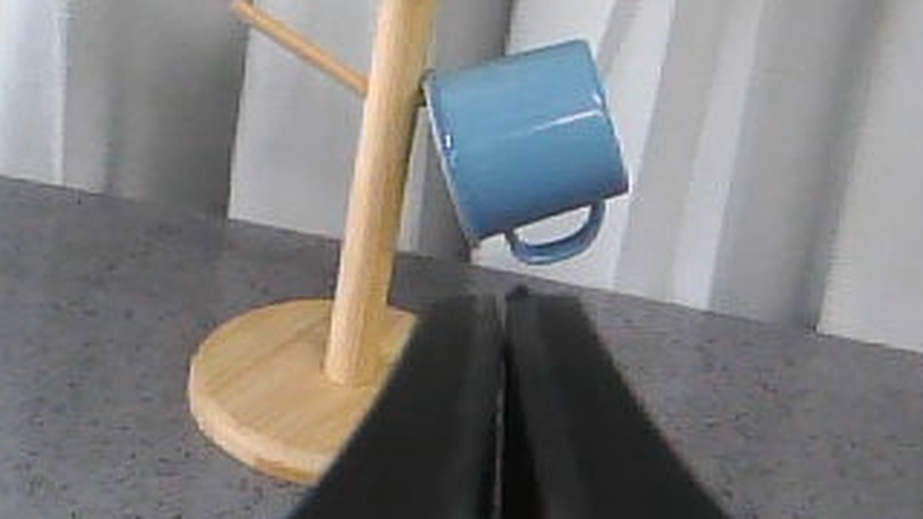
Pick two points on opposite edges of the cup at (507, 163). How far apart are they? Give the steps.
Real size ≈ 6.6 cm
Edges: (448, 180), (612, 134)
Size in pixels = √((612 - 448)² + (180 - 134)²) = 170 px
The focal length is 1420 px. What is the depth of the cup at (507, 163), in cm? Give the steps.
Depth = focal length · real size / size in pixels = 1420 · 6.6 / 170 = 55.1 cm
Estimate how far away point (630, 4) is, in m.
0.69
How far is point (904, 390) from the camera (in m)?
0.69
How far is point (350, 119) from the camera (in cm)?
72.7
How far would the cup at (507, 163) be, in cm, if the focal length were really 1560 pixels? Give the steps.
Depth = focal length · real size / size in pixels = 1560 · 6.6 / 170 = 60.6 cm
